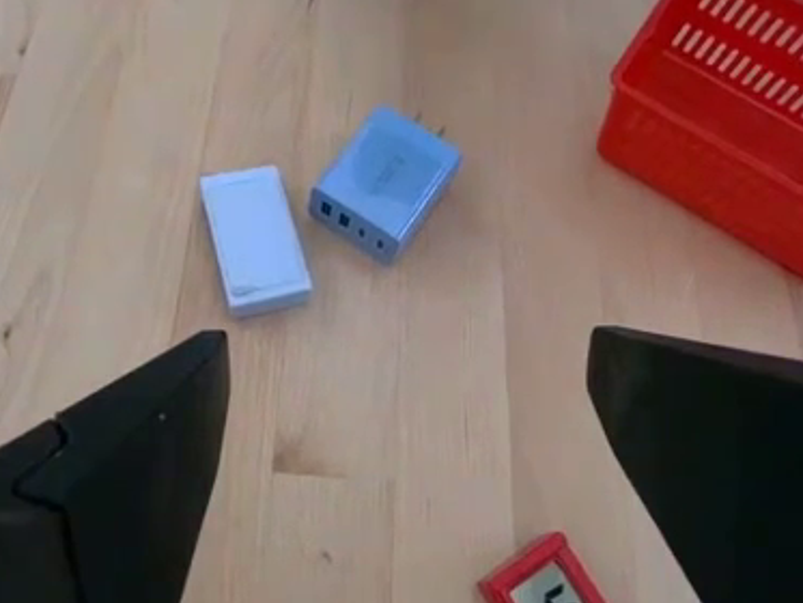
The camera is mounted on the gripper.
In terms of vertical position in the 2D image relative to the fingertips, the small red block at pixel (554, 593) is further down.
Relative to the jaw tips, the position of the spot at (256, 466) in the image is lower.
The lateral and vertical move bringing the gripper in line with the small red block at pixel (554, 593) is 6.3 cm right and 15.3 cm down.
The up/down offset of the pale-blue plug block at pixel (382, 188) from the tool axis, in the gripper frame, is 2.8 cm down.
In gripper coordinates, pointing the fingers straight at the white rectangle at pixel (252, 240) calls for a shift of 5.3 cm left and 4.7 cm down.
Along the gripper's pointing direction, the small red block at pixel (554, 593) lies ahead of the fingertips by 9.6 cm.
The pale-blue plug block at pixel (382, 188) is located 19.4 cm from the end effector's fingertips.
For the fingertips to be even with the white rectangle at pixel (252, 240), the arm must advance 18.0 cm.
